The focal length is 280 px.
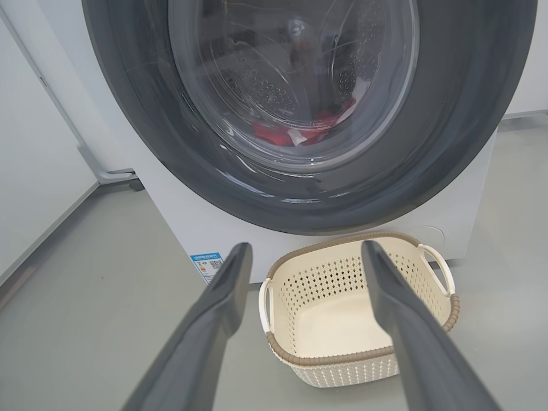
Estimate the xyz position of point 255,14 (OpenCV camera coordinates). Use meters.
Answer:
(-0.024, -0.252, 0.376)

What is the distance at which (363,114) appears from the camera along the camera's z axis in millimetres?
405

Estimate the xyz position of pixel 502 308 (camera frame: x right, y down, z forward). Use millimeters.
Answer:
(415, 188, 451)

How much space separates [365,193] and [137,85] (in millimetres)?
343

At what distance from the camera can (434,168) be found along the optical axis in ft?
1.088

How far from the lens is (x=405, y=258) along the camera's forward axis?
480 mm

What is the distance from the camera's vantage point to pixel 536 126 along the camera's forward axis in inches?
37.04

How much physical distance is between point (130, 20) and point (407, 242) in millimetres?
504

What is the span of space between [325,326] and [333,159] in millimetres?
308

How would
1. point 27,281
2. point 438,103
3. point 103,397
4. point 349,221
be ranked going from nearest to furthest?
1. point 438,103
2. point 349,221
3. point 103,397
4. point 27,281

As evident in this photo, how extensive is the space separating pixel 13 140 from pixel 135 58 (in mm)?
774

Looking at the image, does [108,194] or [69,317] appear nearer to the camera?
[69,317]

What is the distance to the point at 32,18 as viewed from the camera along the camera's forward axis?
0.860 m

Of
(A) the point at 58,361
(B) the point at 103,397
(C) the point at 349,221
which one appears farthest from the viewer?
(A) the point at 58,361

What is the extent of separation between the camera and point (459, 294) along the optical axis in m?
0.494

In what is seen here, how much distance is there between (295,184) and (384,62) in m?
0.210

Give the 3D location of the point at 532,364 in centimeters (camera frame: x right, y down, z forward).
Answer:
(40.0, 24.7, 36.8)

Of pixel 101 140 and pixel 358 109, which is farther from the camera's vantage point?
pixel 101 140

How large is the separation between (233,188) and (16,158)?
822mm

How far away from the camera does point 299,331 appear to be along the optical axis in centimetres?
50.1

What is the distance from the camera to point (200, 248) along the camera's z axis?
0.578 m

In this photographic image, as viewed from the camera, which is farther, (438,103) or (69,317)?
(69,317)

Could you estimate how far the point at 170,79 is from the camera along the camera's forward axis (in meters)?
0.390
